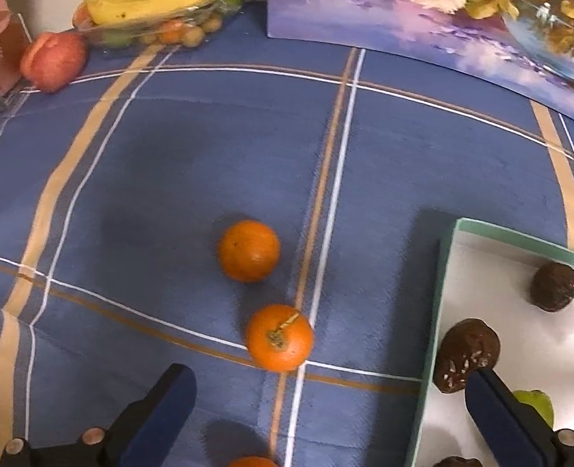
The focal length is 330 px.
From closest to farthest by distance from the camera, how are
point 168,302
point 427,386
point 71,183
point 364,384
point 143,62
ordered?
point 427,386
point 364,384
point 168,302
point 71,183
point 143,62

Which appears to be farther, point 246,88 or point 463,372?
point 246,88

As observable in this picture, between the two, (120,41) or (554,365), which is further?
(120,41)

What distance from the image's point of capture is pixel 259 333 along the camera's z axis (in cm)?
15.8

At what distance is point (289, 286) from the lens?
193 millimetres

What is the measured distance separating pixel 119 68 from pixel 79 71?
0.229ft

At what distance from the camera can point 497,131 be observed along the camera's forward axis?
240 mm

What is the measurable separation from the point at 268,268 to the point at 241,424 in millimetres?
92

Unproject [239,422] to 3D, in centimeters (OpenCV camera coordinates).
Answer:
(-3.0, 10.6, 16.2)

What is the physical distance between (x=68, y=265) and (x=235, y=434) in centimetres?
17.0

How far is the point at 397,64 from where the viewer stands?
28.0 centimetres

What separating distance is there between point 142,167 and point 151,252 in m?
0.074

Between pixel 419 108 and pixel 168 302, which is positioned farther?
pixel 419 108

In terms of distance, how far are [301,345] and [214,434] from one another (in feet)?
0.255

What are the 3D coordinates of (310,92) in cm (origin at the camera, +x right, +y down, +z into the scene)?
(1.7, -12.1, 25.9)

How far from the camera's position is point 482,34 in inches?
9.28

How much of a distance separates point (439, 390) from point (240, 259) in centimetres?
13.4

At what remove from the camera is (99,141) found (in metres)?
0.253

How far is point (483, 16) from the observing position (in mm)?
220

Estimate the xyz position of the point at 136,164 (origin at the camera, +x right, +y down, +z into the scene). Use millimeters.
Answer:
(-120, -56, 237)

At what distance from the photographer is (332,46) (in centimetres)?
29.3

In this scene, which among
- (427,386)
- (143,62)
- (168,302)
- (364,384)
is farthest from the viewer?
(143,62)

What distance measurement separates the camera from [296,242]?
20.4 cm
